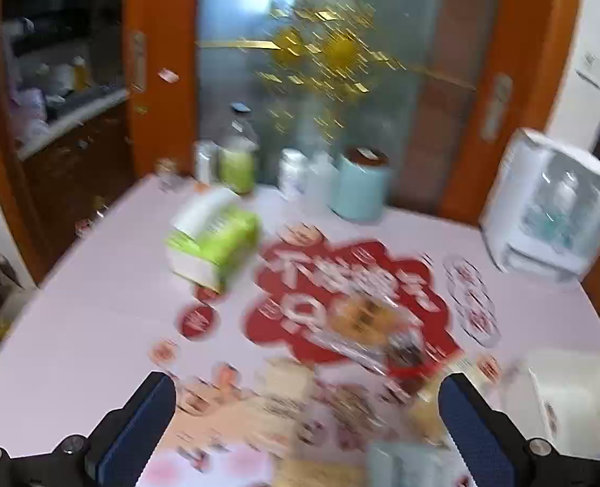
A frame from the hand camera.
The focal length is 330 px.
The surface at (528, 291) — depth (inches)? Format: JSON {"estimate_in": 22.3}
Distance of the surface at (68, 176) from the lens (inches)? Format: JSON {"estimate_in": 48.7}
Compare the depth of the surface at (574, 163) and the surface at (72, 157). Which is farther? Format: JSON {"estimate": "surface at (72, 157)"}
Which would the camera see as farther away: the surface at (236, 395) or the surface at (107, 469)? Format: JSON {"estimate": "surface at (236, 395)"}
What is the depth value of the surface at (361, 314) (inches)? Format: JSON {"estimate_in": 16.7}
